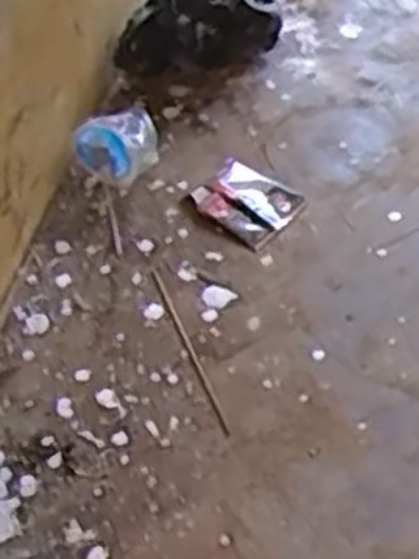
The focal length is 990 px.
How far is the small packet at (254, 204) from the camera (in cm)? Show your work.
Opposite edges: (189, 195), (305, 205)
Actual span ≈ 11.5 cm
Span in the image = √((305 − 189)² + (205 − 195)²) = 116 px
Depth = focal length × actual span ÷ span in the image = 990 × 11.5 ÷ 116 = 98.1 cm
